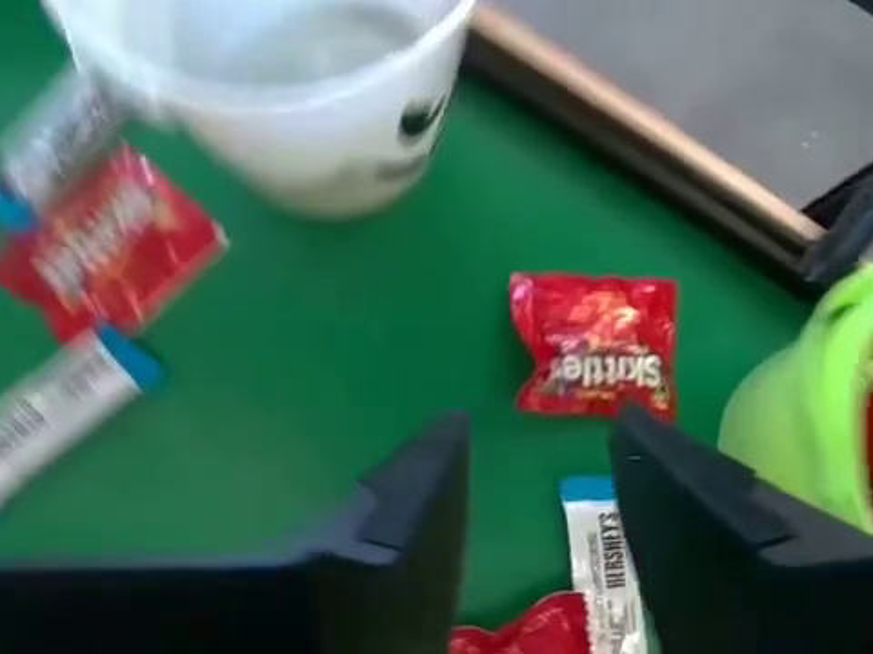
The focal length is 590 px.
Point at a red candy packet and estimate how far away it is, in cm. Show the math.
Pixel: (595, 320)
Edge pixels: (588, 413), (595, 279)
Apparent span = √((595 - 588)² + (413 - 279)²) = 134 px
True span ≈ 6.4 cm
Distance from the camera = focal length · true span / apparent span = 590 · 6.4 / 134 = 28.2 cm
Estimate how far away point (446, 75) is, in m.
0.23
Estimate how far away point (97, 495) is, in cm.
24.5
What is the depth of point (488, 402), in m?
0.27
